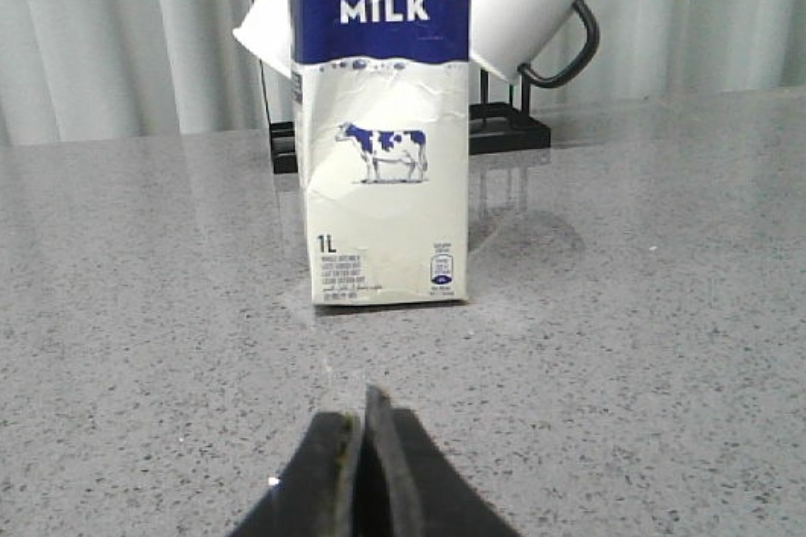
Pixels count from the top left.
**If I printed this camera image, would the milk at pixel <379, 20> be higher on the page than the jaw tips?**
yes

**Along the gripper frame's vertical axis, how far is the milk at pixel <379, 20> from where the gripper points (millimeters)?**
67 up

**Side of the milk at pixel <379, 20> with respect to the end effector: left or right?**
right

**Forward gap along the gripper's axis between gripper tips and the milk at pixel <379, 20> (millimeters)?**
221

